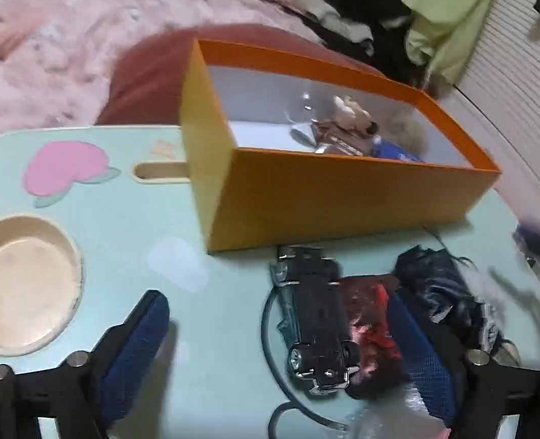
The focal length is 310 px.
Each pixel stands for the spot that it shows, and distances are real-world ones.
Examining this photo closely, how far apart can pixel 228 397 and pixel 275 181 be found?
100mm

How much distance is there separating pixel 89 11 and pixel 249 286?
2.043 feet

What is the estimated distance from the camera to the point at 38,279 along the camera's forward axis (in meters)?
0.130

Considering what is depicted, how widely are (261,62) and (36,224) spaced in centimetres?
19.2

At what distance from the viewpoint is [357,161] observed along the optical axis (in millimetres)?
144

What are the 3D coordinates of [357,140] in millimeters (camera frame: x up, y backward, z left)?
(66, -249, -73)

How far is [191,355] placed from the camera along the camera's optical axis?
0.130 m

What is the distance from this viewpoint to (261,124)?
0.825ft

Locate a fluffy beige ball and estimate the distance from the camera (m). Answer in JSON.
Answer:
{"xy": [406, 130], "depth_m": 0.290}

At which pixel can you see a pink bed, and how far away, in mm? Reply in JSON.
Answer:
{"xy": [41, 66], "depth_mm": 393}

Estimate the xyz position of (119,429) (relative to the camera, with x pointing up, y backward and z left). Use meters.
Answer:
(-0.088, -0.098, 0.063)

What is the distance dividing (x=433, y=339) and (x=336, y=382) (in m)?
0.058

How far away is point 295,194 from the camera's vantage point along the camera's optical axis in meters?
0.150

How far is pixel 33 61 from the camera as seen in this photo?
0.381 metres

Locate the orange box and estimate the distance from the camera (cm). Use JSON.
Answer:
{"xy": [330, 192], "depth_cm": 15.8}

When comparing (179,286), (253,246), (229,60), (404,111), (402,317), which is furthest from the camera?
(404,111)

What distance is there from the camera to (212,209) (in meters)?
0.151

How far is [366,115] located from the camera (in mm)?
248

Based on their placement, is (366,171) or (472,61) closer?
(366,171)

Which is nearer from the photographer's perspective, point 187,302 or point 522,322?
point 187,302
